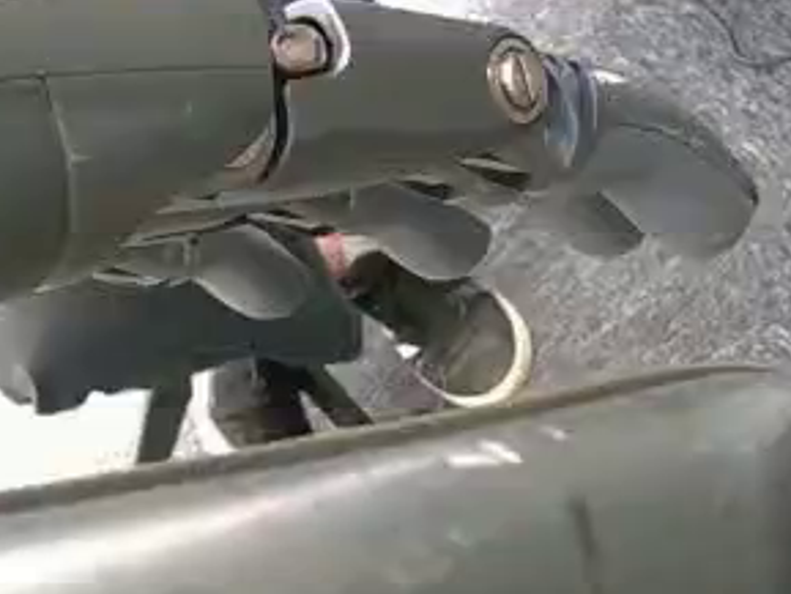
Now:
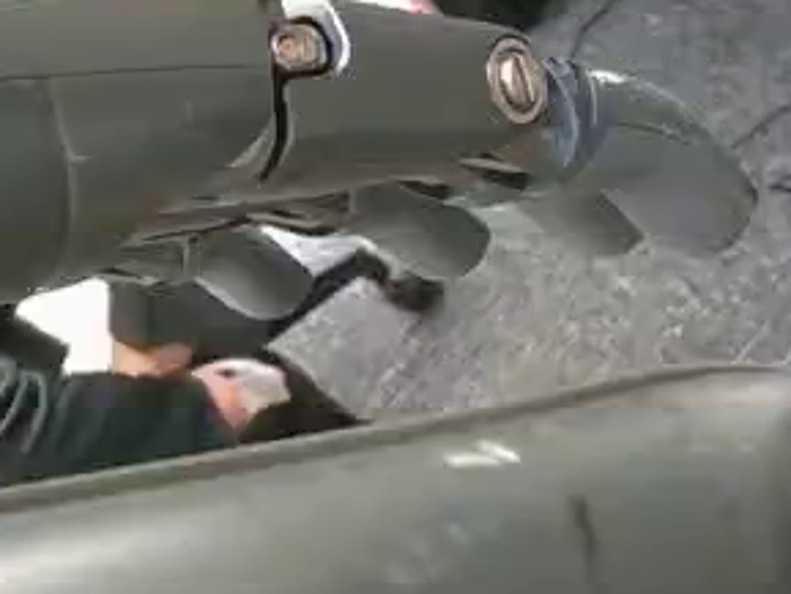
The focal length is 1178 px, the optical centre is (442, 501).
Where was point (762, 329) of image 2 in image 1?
out of view
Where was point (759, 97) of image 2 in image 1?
out of view
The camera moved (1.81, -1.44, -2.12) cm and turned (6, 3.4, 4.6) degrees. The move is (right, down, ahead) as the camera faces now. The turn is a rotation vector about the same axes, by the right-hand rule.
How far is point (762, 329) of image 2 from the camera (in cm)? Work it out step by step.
Same point in image 1: out of view, so can't triangulate
Depth by eye ≈ 87.9 cm
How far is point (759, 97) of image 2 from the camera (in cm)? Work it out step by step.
Same point in image 1: out of view, so can't triangulate
Depth by eye ≈ 101.2 cm
